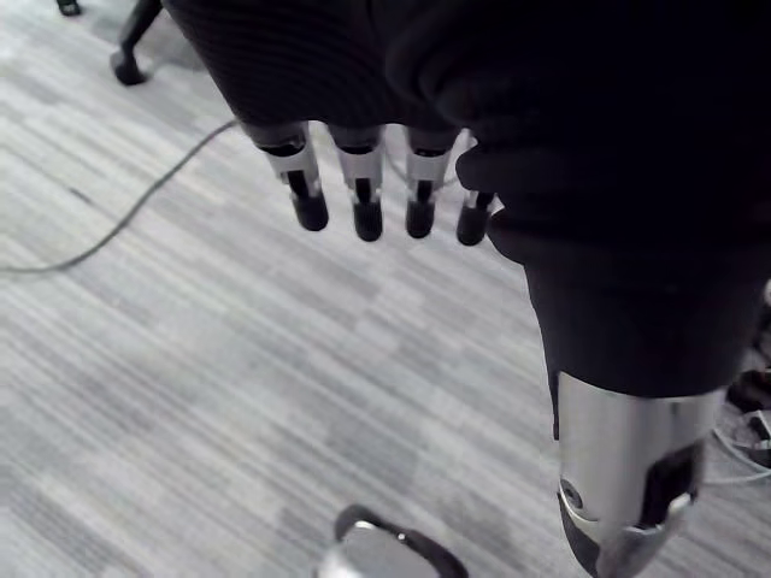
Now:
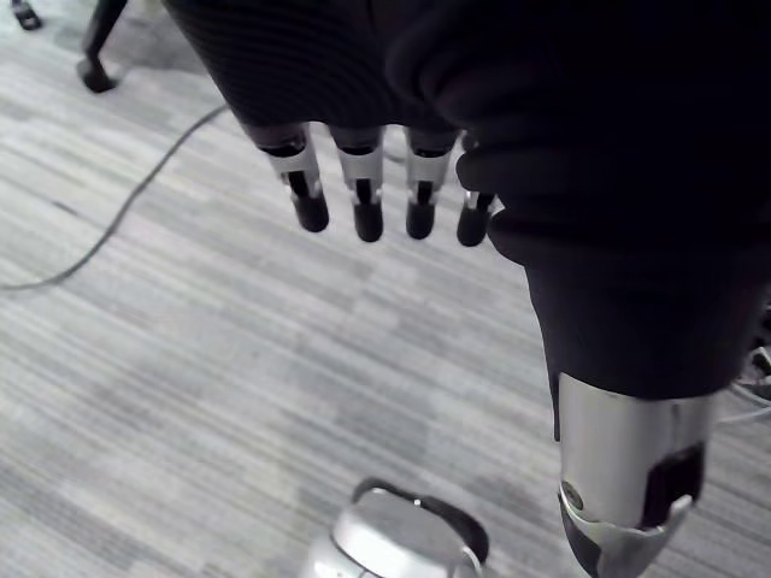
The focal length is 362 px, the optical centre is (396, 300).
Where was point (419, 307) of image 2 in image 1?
[422, 333]
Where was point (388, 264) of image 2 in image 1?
[394, 286]
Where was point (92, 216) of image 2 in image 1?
[106, 207]
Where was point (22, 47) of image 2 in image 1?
[58, 32]
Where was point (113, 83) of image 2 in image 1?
[144, 78]
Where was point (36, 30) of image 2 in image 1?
[75, 17]
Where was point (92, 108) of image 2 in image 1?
[120, 100]
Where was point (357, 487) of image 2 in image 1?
[341, 513]
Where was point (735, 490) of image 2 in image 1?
[719, 553]
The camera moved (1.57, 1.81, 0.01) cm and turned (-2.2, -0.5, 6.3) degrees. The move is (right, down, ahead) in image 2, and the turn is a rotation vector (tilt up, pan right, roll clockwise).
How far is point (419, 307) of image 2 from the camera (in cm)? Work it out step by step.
Same point in image 1: (422, 333)
Lens distortion: small
Without the rotation = (422, 333) rotated by (2.2, 0.5, -6.3) degrees = (428, 316)
Disparity in x = 428 - 419 = 9 px, too small to triangulate
Estimated depth ≈ 69.9 cm
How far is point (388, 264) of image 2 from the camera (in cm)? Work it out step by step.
Same point in image 1: (394, 286)
Lens distortion: small
Without the rotation = (394, 286) rotated by (2.2, 0.5, -6.3) degrees = (395, 272)
Disparity in y = 272 - 264 = 8 px, too small to triangulate
Estimated depth ≈ 73.5 cm
